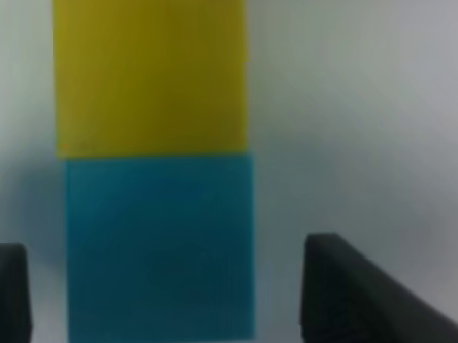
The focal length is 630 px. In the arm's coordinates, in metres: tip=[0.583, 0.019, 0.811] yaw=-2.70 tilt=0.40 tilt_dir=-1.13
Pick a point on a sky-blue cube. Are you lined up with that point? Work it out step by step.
Sky-blue cube: pixel (160, 247)
Going straight down, the gripper lands at: (148, 260)
Gap right in the picture ≈ 0.002 m
Gap up in the picture ≈ 0.002 m
Picture right, in the arm's axes = (cos(yaw), sin(yaw)) = (cos(-2.70), sin(-2.70)) = (-0.904, -0.427)
Picture up, in the arm's axes = (-sin(yaw), cos(yaw)) = (0.427, -0.904)
Move = gap right × picture right + gap up × picture up = 0.002 × (-0.904, -0.427) + 0.002 × (0.427, -0.904) = (-0.001, -0.003) m
Target = tip + move = (0.583, 0.019) + (-0.001, -0.003) = (0.582, 0.016) m
Distance to move = √((-0.001)² + (-0.003)²) = 0.003 m
Lined up (within 0.02 m)? 0.003 < 0.02, so yes
